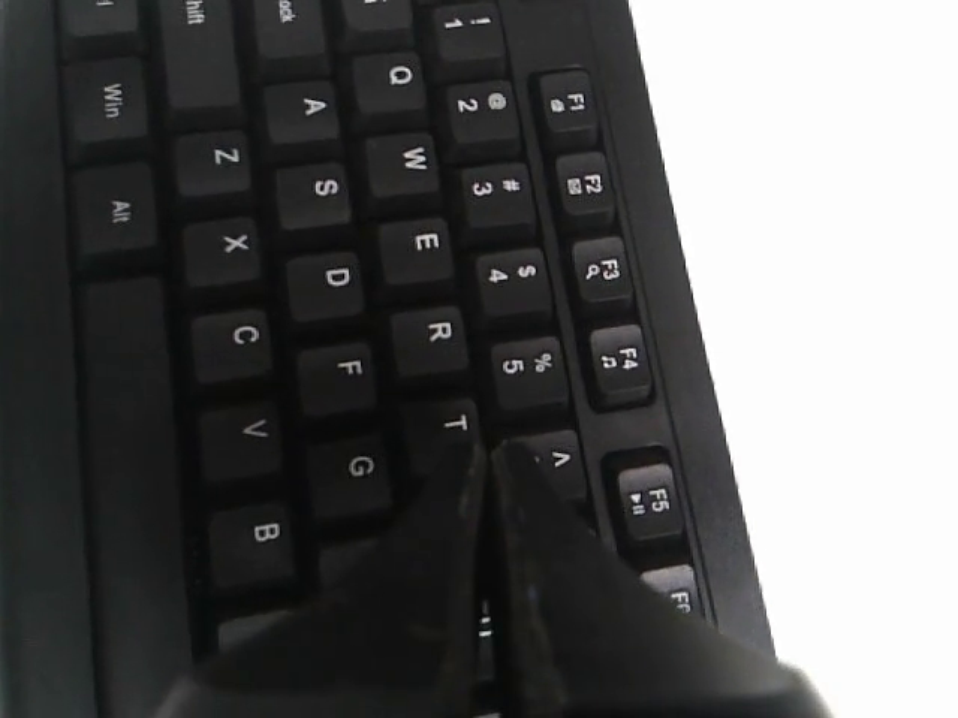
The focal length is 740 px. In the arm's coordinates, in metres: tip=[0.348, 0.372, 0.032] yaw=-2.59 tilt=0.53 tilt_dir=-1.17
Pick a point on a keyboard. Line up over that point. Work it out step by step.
Keyboard: pixel (324, 243)
Spot straight below the gripper: (472, 523)
Offset right in the image ≈ -0.031 m
Offset up in the image ≈ 0.056 m
Image right, in the arm's axes = (cos(yaw), sin(yaw)) = (cos(-2.59), sin(-2.59)) = (-0.852, -0.524)
Image up, in the arm's axes = (-sin(yaw), cos(yaw)) = (0.524, -0.852)
Move = offset right × image right + offset up × image up = -0.031 × (-0.852, -0.524) + 0.056 × (0.524, -0.852) = (0.056, -0.031) m
Goal = tip + move = (0.348, 0.372) + (0.056, -0.031) = (0.404, 0.341) m
Length of the move = √(0.056² + (-0.031)²) = 0.064 m
Lined up before moving (within 0.02 m)? 0.064 ≥ 0.02, so no
